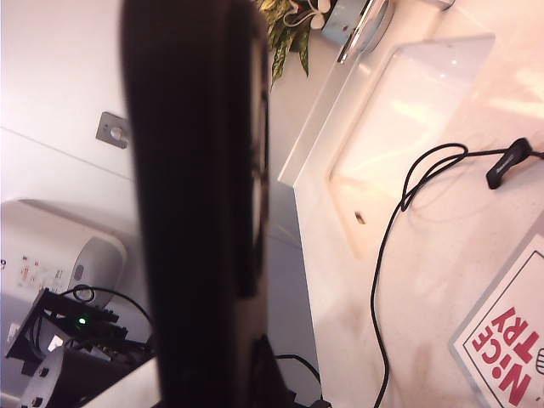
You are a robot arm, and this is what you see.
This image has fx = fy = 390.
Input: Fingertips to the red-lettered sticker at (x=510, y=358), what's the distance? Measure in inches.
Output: Something like 7.5 in.
